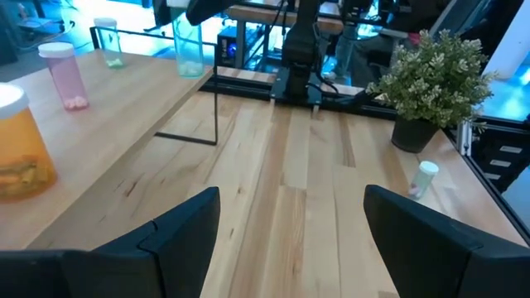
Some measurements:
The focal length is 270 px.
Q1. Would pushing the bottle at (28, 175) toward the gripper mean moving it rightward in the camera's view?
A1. yes

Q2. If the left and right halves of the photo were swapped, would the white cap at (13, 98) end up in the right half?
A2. yes

